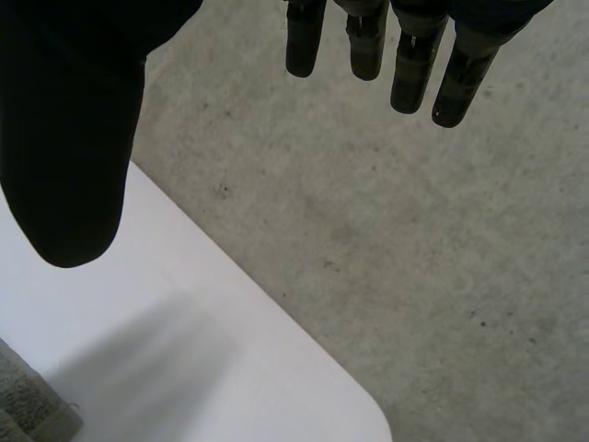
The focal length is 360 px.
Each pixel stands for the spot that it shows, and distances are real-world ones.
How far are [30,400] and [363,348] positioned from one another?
1.540ft

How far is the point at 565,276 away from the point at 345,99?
0.410m

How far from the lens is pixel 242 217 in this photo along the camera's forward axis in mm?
587

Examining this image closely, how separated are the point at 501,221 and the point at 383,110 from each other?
0.235 m

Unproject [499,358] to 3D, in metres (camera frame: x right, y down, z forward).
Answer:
(0.320, 0.216, 0.552)

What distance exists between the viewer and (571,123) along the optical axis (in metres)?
0.492

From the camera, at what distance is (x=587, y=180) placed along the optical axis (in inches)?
19.58

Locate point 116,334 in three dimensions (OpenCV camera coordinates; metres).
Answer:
(-0.150, 0.100, 0.308)

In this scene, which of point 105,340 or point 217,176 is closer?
point 105,340

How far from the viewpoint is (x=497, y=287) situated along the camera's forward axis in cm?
53.8

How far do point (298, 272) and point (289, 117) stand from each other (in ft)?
0.797

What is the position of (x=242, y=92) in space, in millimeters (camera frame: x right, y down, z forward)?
(-76, -194, 561)

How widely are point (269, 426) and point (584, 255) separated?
1.608ft

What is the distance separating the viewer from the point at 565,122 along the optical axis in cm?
49.3

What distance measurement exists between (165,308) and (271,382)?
0.157 m

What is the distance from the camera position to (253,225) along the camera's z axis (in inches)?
23.08

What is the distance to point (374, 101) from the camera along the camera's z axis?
1.745 feet

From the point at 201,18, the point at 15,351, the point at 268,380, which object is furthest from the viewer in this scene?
the point at 201,18

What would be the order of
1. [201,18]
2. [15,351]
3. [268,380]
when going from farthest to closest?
1. [201,18]
2. [268,380]
3. [15,351]

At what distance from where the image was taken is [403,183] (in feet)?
1.774

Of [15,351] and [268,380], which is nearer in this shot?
[15,351]

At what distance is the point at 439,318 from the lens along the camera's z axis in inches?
22.00

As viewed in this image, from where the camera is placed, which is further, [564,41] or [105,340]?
[564,41]
